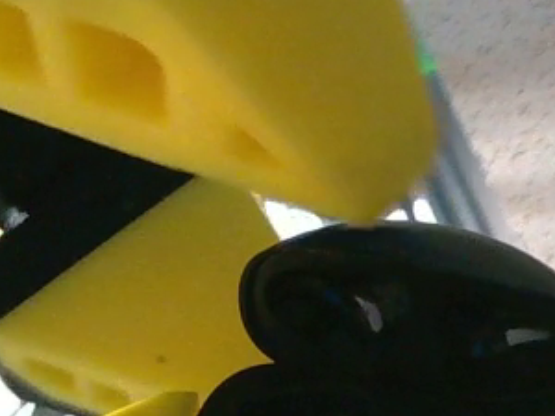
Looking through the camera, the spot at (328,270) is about 0.089 m away.
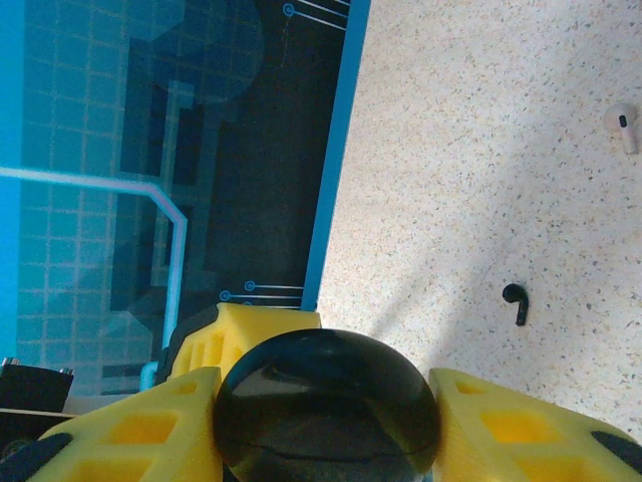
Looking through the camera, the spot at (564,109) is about 0.283 m away.
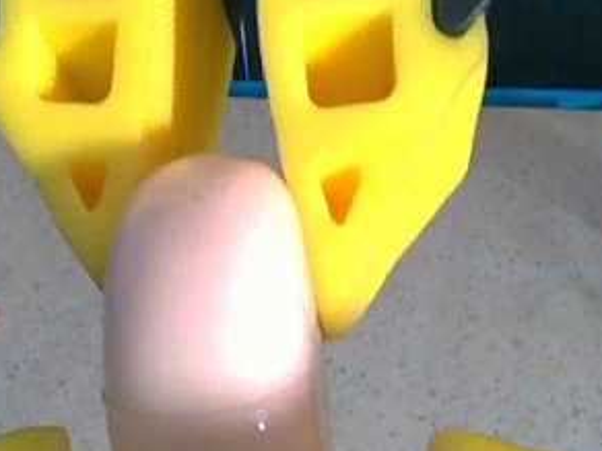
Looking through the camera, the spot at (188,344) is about 0.067 m away.
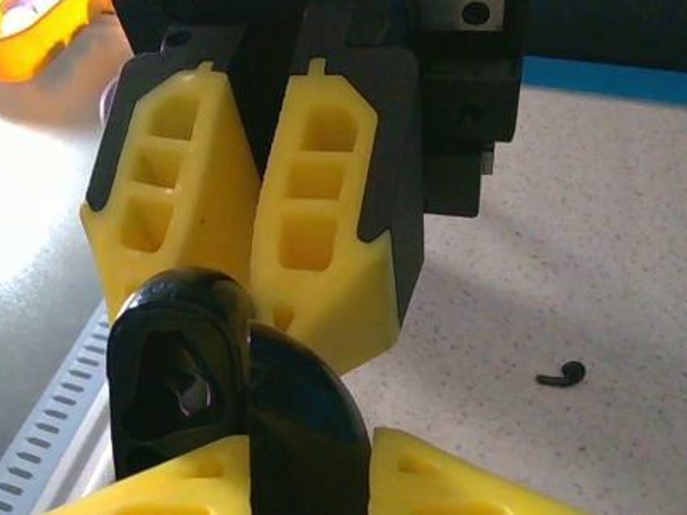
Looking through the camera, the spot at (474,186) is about 0.168 m away.
